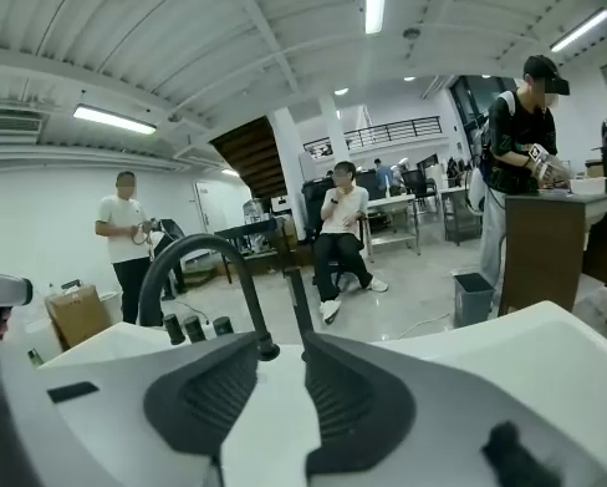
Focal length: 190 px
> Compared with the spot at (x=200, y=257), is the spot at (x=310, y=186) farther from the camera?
No
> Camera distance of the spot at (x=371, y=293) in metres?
1.77m
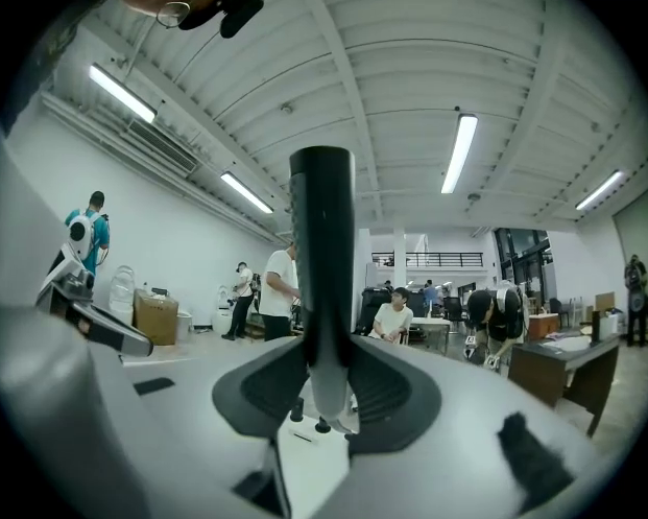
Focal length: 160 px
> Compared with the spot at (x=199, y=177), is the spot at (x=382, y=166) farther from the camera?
No
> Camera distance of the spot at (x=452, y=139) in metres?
1.30m
